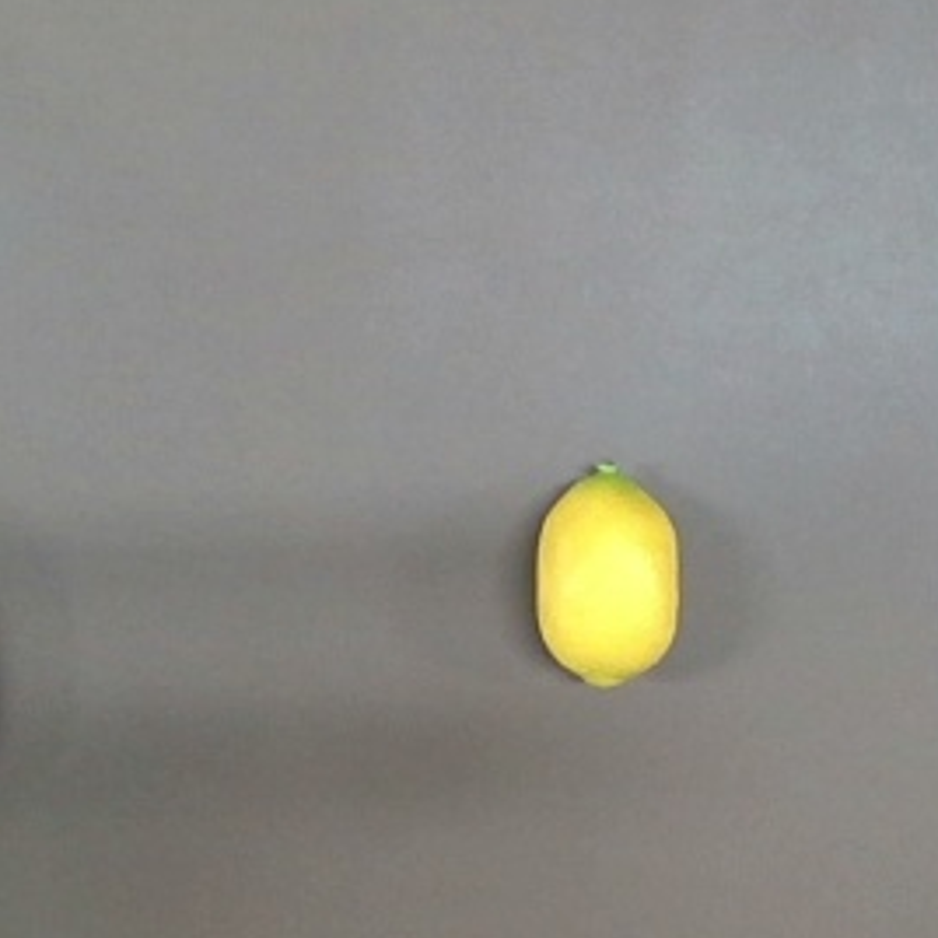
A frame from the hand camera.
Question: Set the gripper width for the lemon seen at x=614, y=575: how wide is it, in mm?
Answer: 60 millimeters.

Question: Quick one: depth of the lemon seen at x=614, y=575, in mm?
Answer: 540 millimeters.

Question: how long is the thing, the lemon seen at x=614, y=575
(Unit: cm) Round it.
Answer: 9 centimeters.

